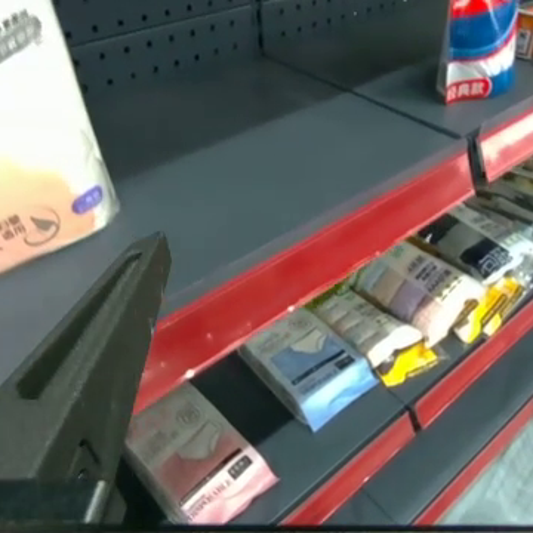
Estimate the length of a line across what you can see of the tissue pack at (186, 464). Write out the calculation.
Physical size ≈ 12.6 cm
Edges: (149, 491), (235, 430)
Apparent size = √((235 − 149)² + (491 − 430)²) = 105 px
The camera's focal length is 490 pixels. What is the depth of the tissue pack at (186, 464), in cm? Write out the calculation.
Depth = focal length × physical size / apparent size = 490 × 12.6 / 105 = 58.8 cm
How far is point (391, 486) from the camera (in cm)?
100.1
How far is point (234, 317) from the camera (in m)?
0.304
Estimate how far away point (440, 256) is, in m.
0.821
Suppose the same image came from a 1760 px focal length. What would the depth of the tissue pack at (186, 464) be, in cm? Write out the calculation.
Depth = focal length × physical size / apparent size = 1760 × 12.6 / 105 = 211.2 cm
